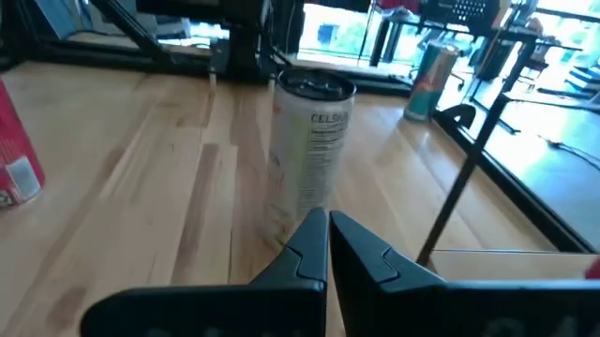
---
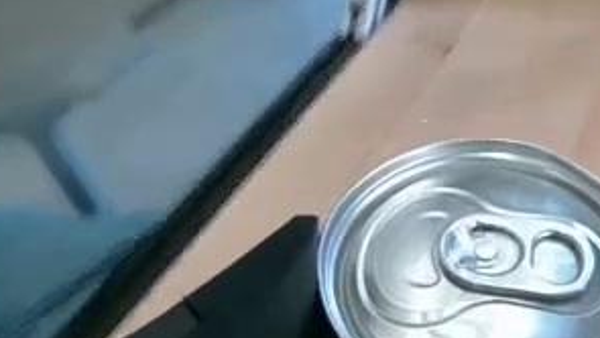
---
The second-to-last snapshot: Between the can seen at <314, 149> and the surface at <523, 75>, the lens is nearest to the can seen at <314, 149>.
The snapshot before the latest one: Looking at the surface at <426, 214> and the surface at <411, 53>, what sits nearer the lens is the surface at <426, 214>.
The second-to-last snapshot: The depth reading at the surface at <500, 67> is 130.6 inches.
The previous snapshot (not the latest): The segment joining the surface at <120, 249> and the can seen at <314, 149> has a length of 7.5 inches.
